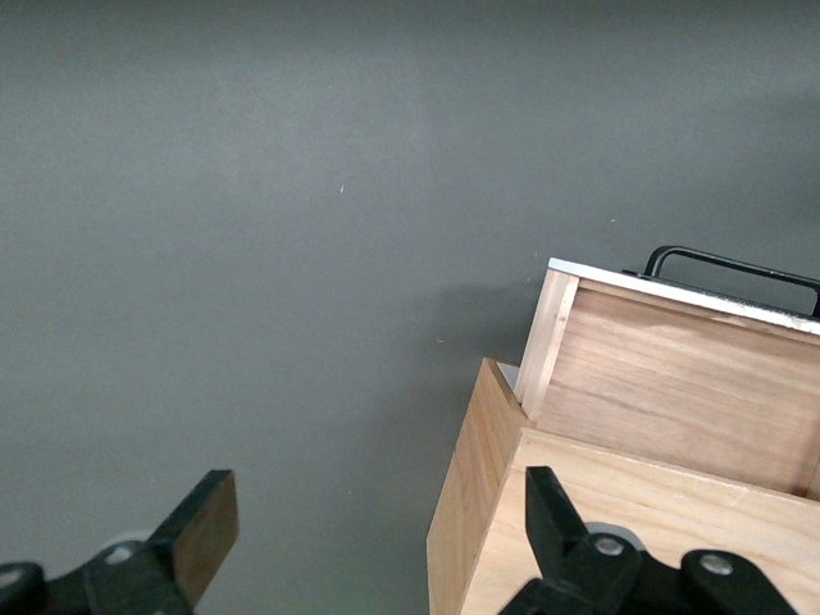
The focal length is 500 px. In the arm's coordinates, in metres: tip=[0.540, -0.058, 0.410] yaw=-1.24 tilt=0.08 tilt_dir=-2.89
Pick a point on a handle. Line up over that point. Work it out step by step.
Handle: pixel (656, 262)
Where the gripper would land: (407, 304)
Offset right in the image ≈ 0.212 m
Offset up in the image ≈ 0.057 m
Image right, in the arm's axes = (cos(yaw), sin(yaw)) = (cos(-1.24), sin(-1.24)) = (0.325, -0.946)
Image up, in the arm's axes = (-sin(yaw), cos(yaw)) = (0.946, 0.325)
Move = offset right × image right + offset up × image up = 0.212 × (0.325, -0.946) + 0.057 × (0.946, 0.325) = (0.123, -0.182) m
Goal = tip + move = (0.540, -0.058) + (0.123, -0.182) = (0.663, -0.240) m
Distance to move = √(0.123² + (-0.182)²) = 0.220 m
Lined up to begin with (within 0.02 m)? 0.220 ≥ 0.02, so no
